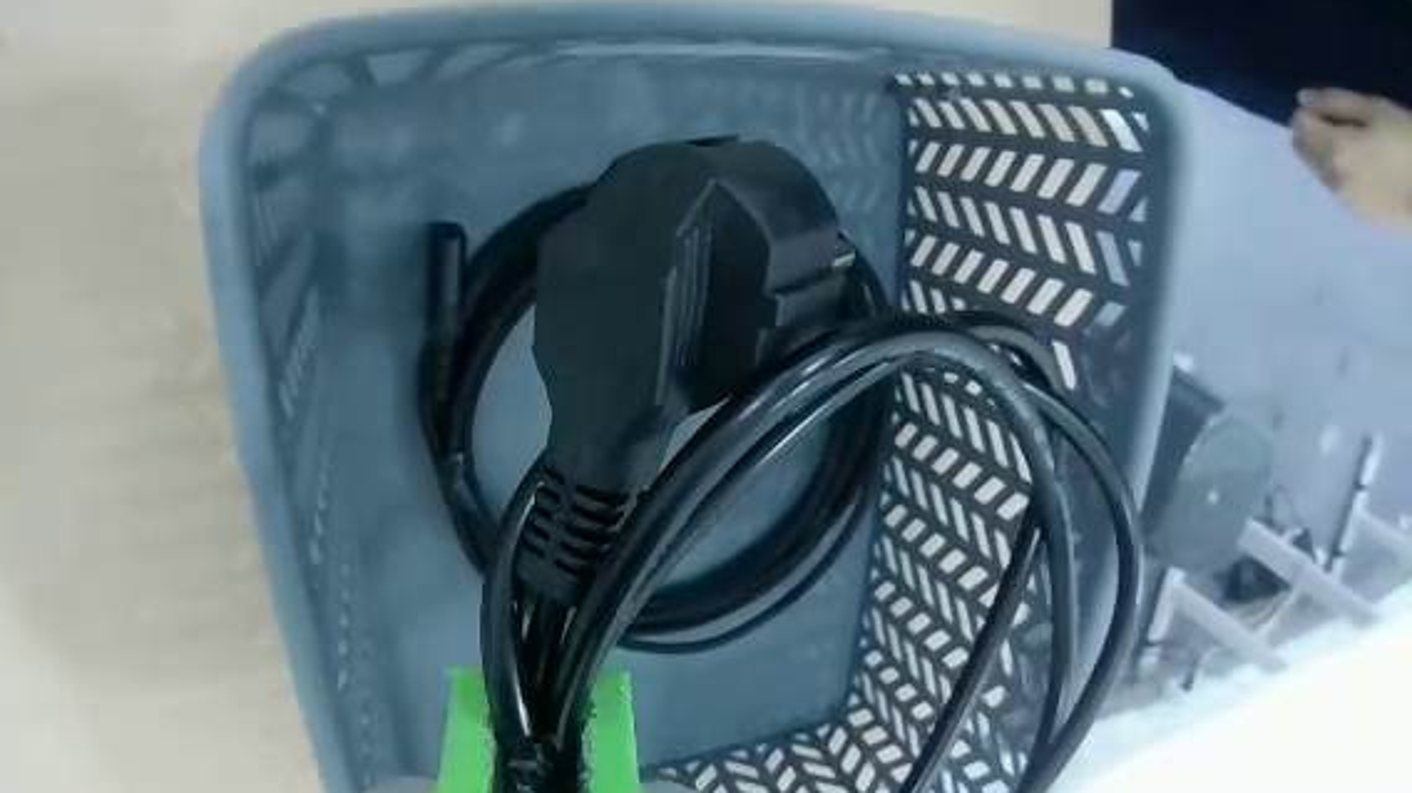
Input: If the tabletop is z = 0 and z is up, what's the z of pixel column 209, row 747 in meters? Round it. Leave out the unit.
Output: 0.00
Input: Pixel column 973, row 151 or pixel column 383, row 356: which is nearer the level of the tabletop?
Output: pixel column 383, row 356
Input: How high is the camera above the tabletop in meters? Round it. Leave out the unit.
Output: 0.28
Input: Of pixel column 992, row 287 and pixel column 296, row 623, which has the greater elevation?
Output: pixel column 296, row 623
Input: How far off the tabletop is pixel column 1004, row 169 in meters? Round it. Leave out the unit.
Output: 0.06
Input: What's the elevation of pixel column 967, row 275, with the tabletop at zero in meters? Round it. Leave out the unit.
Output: 0.04
